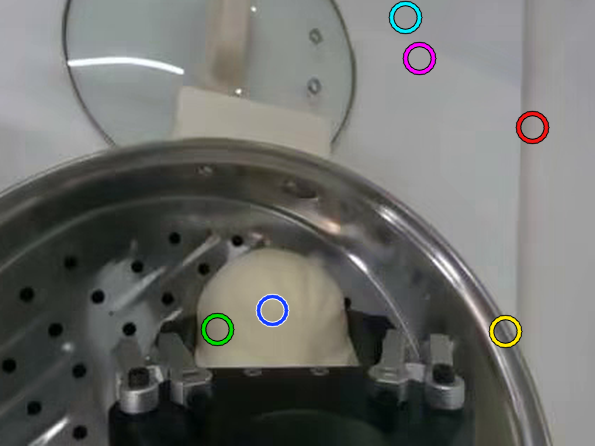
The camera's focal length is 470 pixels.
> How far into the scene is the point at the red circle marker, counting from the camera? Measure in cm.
approx. 56.0 cm
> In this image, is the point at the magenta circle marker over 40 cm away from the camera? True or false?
true
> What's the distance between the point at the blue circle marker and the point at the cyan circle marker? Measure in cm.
approx. 44.0 cm
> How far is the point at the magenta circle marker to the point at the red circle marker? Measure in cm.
approx. 15.7 cm
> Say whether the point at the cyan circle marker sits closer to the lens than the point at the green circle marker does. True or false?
false
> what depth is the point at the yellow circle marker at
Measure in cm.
approx. 23.1 cm
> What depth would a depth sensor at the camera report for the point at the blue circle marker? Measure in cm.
approx. 21.5 cm
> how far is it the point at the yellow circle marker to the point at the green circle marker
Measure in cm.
approx. 13.7 cm
